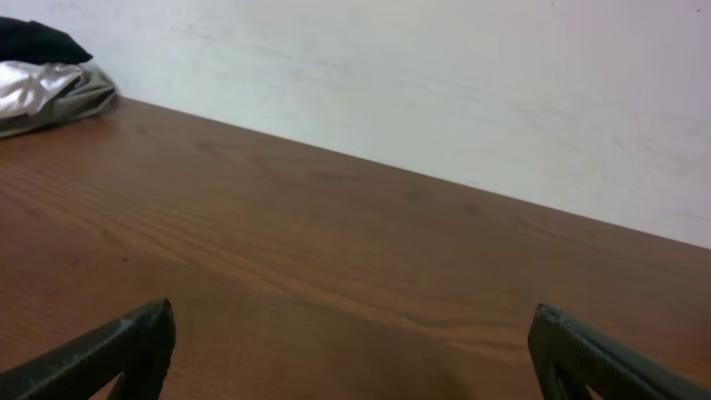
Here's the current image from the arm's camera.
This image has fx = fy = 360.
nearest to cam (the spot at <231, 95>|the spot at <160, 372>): The spot at <160, 372>
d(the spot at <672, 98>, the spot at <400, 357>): 20.2 inches
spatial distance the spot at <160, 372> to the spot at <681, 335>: 19.8 inches
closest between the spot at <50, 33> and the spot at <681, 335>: The spot at <681, 335>
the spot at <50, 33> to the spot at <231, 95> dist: 10.7 inches
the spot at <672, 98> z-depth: 19.0 inches
